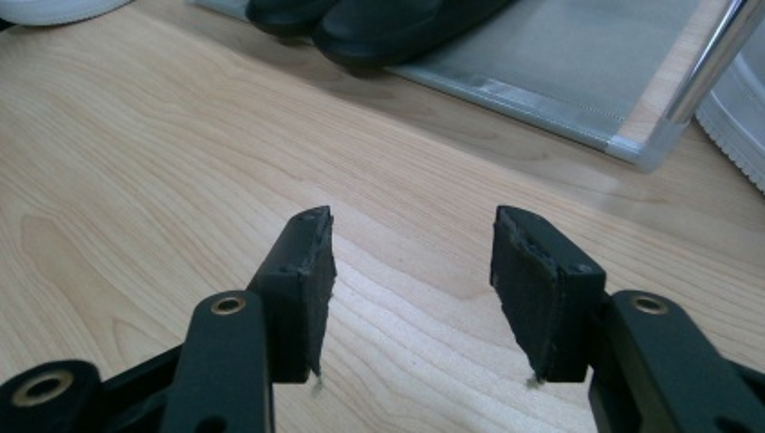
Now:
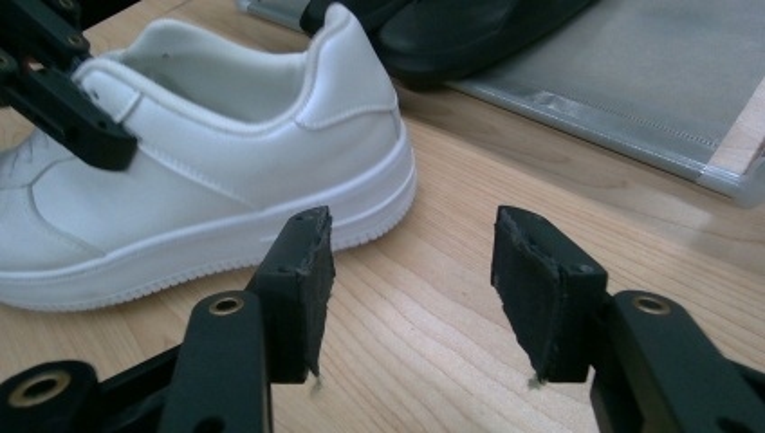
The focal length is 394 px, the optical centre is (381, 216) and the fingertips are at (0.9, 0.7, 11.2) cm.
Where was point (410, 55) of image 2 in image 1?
[352, 41]
